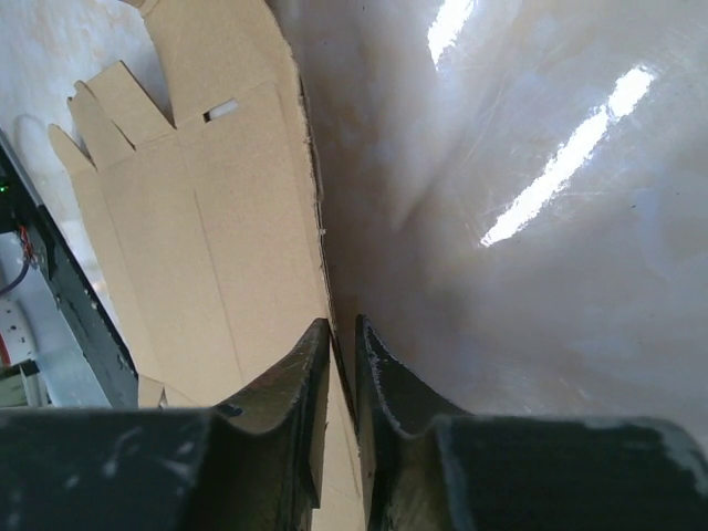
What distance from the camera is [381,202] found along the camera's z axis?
0.142 metres

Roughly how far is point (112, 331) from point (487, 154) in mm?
426

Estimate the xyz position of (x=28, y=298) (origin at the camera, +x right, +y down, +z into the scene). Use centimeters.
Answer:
(-48.4, 4.3, 63.6)

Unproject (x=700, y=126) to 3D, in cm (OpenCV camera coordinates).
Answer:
(6.6, -2.7, 8.2)

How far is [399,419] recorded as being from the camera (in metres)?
0.070

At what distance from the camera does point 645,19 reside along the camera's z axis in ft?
0.272

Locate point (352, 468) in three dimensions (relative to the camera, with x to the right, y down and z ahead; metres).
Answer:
(-0.001, 0.088, 0.190)

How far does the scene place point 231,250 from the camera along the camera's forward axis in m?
0.200

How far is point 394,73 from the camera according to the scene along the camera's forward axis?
12.4 cm

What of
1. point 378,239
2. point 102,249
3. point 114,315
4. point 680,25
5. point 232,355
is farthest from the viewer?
point 114,315

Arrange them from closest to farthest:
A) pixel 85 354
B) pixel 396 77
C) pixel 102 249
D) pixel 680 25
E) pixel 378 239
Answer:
pixel 680 25 < pixel 396 77 < pixel 378 239 < pixel 102 249 < pixel 85 354

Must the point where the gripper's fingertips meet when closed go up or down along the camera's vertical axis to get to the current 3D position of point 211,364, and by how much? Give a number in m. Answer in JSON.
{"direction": "down", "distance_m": 0.036}

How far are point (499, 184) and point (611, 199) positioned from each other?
2.7 centimetres

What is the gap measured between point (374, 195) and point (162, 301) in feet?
0.619

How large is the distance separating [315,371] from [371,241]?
5.9cm

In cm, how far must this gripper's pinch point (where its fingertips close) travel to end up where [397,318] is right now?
1.9

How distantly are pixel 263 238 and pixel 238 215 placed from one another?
0.058ft

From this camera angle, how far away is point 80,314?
48.0cm

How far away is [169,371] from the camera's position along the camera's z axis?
304 millimetres

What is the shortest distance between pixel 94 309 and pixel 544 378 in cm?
45.0

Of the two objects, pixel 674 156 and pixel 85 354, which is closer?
pixel 674 156

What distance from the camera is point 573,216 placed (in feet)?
0.336

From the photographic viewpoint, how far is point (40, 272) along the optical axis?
1.808 feet

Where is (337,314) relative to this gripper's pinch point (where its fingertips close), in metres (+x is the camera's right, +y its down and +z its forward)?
(-0.003, -0.002, 0.025)

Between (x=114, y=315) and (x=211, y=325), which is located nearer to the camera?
(x=211, y=325)

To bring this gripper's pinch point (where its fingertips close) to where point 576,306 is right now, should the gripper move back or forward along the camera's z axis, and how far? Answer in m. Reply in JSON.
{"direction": "back", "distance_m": 0.041}

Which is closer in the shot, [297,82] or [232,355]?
[297,82]
